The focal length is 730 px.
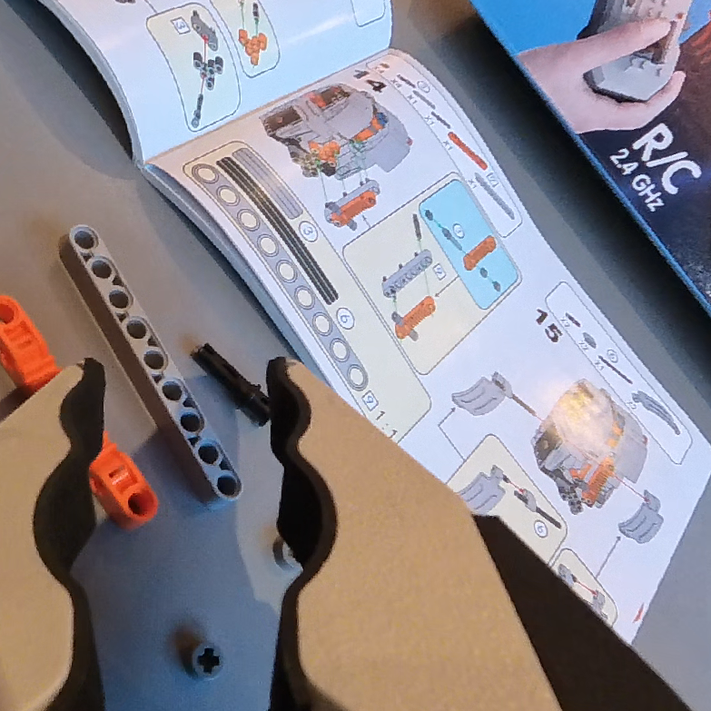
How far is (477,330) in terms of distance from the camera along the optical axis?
236 mm

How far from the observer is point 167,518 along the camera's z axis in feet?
0.495

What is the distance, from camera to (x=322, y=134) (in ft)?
0.734

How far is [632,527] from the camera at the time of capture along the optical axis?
0.792ft

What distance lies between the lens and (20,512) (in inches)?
3.37

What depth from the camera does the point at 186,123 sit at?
0.197 meters
